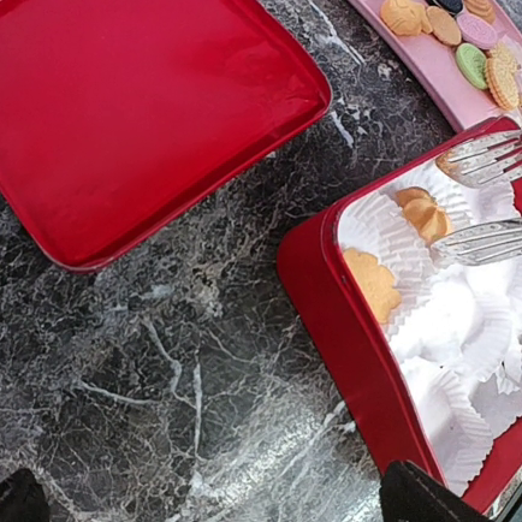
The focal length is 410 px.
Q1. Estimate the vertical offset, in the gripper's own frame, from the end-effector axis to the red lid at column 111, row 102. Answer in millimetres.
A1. It's 89 mm up in the gripper's frame.

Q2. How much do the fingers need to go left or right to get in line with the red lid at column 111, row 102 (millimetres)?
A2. Maybe 54 mm to the left.

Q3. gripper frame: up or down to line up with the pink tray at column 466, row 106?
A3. It's up.

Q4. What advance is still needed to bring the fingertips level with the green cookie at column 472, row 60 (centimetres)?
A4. Roughly 25.6 cm.

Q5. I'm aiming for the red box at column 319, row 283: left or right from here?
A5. Pretty sure it's right.

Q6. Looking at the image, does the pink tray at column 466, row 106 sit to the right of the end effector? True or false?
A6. True

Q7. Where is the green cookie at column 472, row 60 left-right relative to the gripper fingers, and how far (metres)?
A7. Estimate: 0.221 m to the right.

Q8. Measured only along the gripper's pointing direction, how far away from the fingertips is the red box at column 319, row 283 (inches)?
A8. That'd be 3.8 in.

